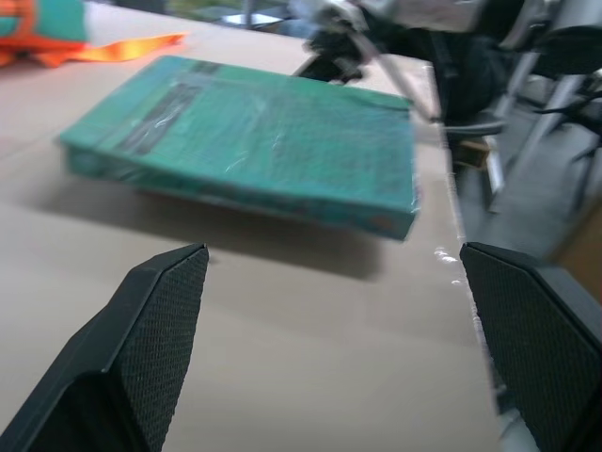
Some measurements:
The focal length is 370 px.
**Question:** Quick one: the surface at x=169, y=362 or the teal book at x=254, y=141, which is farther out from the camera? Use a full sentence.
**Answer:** From the camera's viewpoint, the farther of the teal book at x=254, y=141 and the surface at x=169, y=362 is the teal book at x=254, y=141.

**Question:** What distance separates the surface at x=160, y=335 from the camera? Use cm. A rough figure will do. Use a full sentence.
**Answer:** Measured from the camera, the surface at x=160, y=335 is 7 cm away.

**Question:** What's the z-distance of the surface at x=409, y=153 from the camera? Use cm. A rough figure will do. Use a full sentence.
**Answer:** The depth of the surface at x=409, y=153 is 27 cm.

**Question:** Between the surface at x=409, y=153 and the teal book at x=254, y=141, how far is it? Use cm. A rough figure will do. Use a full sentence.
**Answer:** The teal book at x=254, y=141 and the surface at x=409, y=153 sit about 11 cm from each other.

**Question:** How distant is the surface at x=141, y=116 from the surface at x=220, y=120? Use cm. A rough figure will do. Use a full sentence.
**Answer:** The 3D distance between the surface at x=220, y=120 and the surface at x=141, y=116 comes to 6 cm.

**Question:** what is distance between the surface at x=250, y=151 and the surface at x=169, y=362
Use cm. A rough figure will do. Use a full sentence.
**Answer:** The estimated distance from the surface at x=169, y=362 to the surface at x=250, y=151 is 19 cm.

